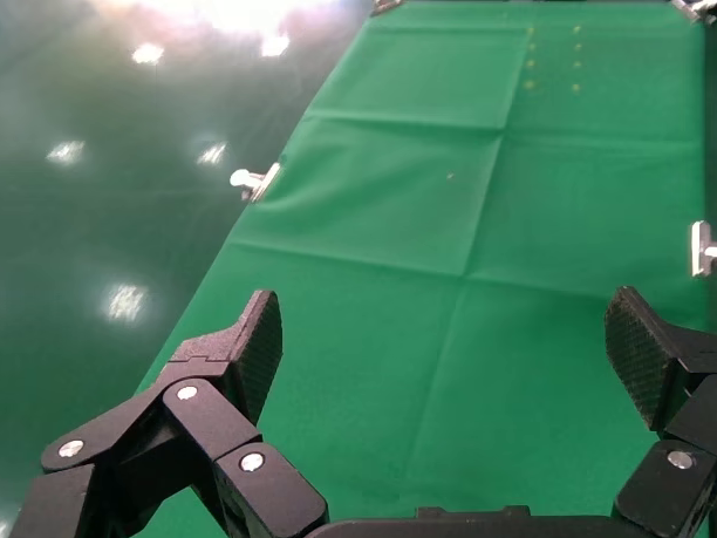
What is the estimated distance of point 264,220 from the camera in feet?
2.293

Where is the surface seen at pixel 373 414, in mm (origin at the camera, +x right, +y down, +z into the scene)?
(16, 149, 520)

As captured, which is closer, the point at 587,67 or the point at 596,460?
the point at 596,460

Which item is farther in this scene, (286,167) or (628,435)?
(286,167)

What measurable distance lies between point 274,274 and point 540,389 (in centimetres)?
34.0

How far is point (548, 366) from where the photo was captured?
51.2cm

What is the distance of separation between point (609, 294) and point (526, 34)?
52.4cm

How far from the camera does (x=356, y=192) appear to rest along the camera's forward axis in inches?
27.58

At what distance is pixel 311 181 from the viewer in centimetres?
72.7

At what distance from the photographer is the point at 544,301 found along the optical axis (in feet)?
1.817

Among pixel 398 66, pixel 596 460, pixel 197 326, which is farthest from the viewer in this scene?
pixel 398 66

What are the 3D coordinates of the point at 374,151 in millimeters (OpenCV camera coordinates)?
(25, -169, 742)

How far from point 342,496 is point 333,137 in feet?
1.657

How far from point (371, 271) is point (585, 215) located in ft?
0.896

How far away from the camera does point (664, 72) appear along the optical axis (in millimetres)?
715

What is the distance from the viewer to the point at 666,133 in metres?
0.647

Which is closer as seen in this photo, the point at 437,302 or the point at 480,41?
the point at 437,302

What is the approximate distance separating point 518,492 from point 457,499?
0.056m

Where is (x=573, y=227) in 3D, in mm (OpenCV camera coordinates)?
(264, -50, 602)

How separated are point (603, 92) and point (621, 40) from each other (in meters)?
0.135

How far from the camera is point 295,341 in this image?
0.582m

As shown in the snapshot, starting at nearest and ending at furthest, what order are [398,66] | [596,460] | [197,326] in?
1. [596,460]
2. [197,326]
3. [398,66]

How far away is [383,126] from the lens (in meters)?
0.772
